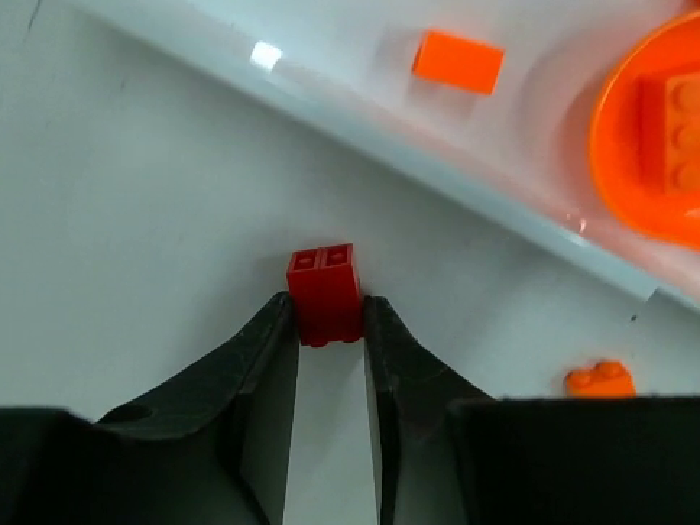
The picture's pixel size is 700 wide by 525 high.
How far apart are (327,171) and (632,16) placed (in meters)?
0.077

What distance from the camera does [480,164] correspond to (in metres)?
0.133

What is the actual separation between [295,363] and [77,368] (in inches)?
2.51

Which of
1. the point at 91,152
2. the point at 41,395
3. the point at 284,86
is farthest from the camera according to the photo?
the point at 41,395

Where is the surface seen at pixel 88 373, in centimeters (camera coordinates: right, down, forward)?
(-7.5, 3.2, 16.2)

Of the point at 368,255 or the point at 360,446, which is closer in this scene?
the point at 368,255

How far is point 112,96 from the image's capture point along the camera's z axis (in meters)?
0.135

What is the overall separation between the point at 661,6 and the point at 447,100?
5.0cm

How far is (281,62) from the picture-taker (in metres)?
0.125

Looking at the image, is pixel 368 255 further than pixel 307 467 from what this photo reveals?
No

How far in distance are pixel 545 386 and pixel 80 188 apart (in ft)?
0.445

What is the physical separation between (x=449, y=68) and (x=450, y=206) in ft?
0.128

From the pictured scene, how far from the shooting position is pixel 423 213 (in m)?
0.143

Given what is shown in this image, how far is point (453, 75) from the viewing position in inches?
4.43

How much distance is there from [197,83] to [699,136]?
0.358 ft

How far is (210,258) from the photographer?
0.488 feet

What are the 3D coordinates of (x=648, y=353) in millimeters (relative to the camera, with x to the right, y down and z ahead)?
(82, 25, 154)

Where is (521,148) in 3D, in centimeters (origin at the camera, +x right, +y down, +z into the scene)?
(4.0, -2.7, 13.2)

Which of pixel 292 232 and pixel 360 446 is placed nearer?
pixel 292 232

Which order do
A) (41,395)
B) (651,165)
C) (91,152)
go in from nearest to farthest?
(651,165) → (91,152) → (41,395)

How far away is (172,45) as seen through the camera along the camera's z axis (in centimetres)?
9.1

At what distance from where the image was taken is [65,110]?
0.448 ft

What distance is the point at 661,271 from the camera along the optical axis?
0.463ft
